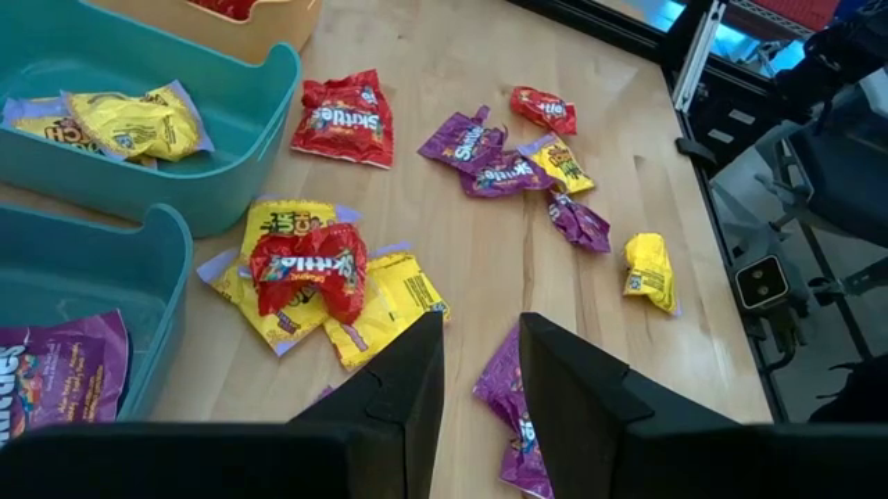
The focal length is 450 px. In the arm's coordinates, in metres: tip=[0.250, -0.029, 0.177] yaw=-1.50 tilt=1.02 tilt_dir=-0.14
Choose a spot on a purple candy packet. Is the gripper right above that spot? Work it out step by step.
Purple candy packet: at (584, 228)
Where the gripper would land: (360, 475)
Error right in the picture: about 0.173 m
Error up in the picture: about 0.210 m
Picture right, in the arm's axes = (cos(yaw), sin(yaw)) = (cos(-1.50), sin(-1.50)) = (0.071, -0.997)
Picture up, in the arm's axes = (-sin(yaw), cos(yaw)) = (0.997, 0.071)
Move = error right * picture right + error up * picture up = 0.173 * (0.071, -0.997) + 0.210 * (0.997, 0.071) = (0.222, -0.158) m
Goal = tip + move = (0.250, -0.029) + (0.222, -0.158) = (0.472, -0.187) m
Distance to move = sqrt(0.222^2 + (-0.158)^2) = 0.272 m
Lined up (within 0.02 m)? 0.272 >= 0.02, so no
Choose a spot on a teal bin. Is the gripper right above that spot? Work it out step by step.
Teal bin: at (78, 49)
Where the gripper would land: (360, 475)
Error right in the picture: about -0.243 m
Error up in the picture: about 0.264 m
Picture right, in the arm's axes = (cos(yaw), sin(yaw)) = (cos(-1.50), sin(-1.50)) = (0.071, -0.997)
Picture up, in the arm's axes = (-sin(yaw), cos(yaw)) = (0.997, 0.071)
Move = error right * picture right + error up * picture up = -0.243 * (0.071, -0.997) + 0.264 * (0.997, 0.071) = (0.246, 0.261) m
Goal = tip + move = (0.250, -0.029) + (0.246, 0.261) = (0.496, 0.232) m
Distance to move = sqrt(0.246^2 + 0.261^2) = 0.359 m
Lined up (within 0.02 m)? 0.359 >= 0.02, so no
